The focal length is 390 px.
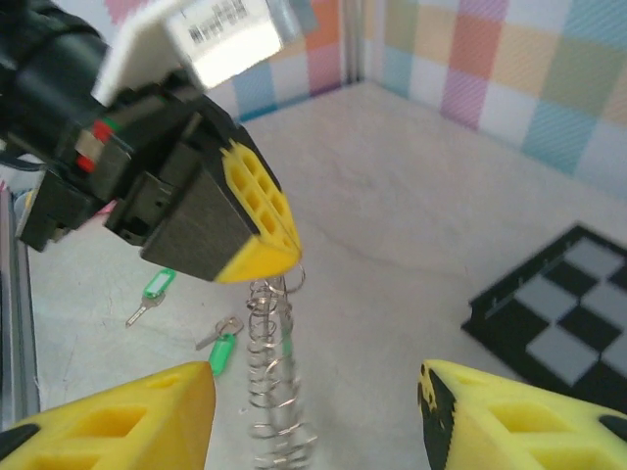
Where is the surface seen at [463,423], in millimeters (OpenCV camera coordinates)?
(27, 32, 65)

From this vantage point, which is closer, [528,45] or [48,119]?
[48,119]

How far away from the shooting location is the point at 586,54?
19.18 inches

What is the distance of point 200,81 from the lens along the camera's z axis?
0.127 meters

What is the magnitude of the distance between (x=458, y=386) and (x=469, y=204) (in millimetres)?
493

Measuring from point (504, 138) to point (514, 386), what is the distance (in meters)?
0.656

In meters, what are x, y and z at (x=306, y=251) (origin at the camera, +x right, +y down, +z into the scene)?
(-0.004, 0.019, 0.486)

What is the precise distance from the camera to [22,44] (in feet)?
0.465

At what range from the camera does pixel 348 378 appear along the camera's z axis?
0.359 m

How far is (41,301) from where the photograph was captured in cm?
46.1

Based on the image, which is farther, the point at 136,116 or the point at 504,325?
the point at 504,325

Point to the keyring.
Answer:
(271, 377)

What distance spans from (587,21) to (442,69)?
23.8cm

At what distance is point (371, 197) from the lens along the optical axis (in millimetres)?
553

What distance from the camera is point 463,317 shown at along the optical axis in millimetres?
395

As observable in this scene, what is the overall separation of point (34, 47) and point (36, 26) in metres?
0.010

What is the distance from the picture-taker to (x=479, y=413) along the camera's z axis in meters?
0.065
